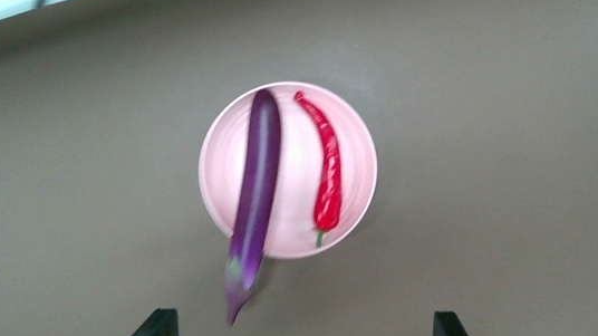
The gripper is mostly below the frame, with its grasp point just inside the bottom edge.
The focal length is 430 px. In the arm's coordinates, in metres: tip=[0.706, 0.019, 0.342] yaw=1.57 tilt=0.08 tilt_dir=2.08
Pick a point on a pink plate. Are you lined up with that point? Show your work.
Pink plate: pixel (292, 232)
Where the gripper would land: (306, 195)
Gap right in the image ≈ -0.017 m
Gap up in the image ≈ -0.042 m
Image right, in the arm's axes = (cos(yaw), sin(yaw)) = (cos(1.57), sin(1.57)) = (0.001, 1.000)
Image up, in the arm's axes = (-sin(yaw), cos(yaw)) = (-1.000, 0.001)
Move = gap right * image right + gap up * image up = -0.017 * (0.001, 1.000) + (-0.042) * (-1.000, 0.001) = (0.042, -0.017) m
Target = tip + move = (0.706, 0.019) + (0.042, -0.017) = (0.748, 0.002) m
Distance to move = sqrt(0.042^2 + (-0.017)^2) = 0.045 m
Lined up (within 0.02 m)? 0.045 >= 0.02, so no
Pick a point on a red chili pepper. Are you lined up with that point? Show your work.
Red chili pepper: pixel (327, 210)
Where the gripper would land: (306, 195)
Gap right in the image ≈ 0.024 m
Gap up in the image ≈ -0.016 m
Image right, in the arm's axes = (cos(yaw), sin(yaw)) = (cos(1.57), sin(1.57)) = (0.001, 1.000)
Image up, in the arm's axes = (-sin(yaw), cos(yaw)) = (-1.000, 0.001)
Move = gap right * image right + gap up * image up = 0.024 * (0.001, 1.000) + (-0.016) * (-1.000, 0.001) = (0.016, 0.024) m
Target = tip + move = (0.706, 0.019) + (0.016, 0.024) = (0.722, 0.043) m
Distance to move = sqrt(0.016^2 + 0.024^2) = 0.029 m
Lined up (within 0.02 m)? 0.029 >= 0.02, so no
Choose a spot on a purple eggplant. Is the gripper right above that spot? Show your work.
Purple eggplant: pixel (246, 257)
Where the gripper would land: (306, 195)
Gap right in the image ≈ -0.065 m
Gap up in the image ≈ -0.056 m
Image right, in the arm's axes = (cos(yaw), sin(yaw)) = (cos(1.57), sin(1.57)) = (0.001, 1.000)
Image up, in the arm's axes = (-sin(yaw), cos(yaw)) = (-1.000, 0.001)
Move = gap right * image right + gap up * image up = -0.065 * (0.001, 1.000) + (-0.056) * (-1.000, 0.001) = (0.056, -0.065) m
Target = tip + move = (0.706, 0.019) + (0.056, -0.065) = (0.762, -0.046) m
Distance to move = sqrt(0.056^2 + (-0.065)^2) = 0.086 m
Lined up (within 0.02 m)? 0.086 >= 0.02, so no
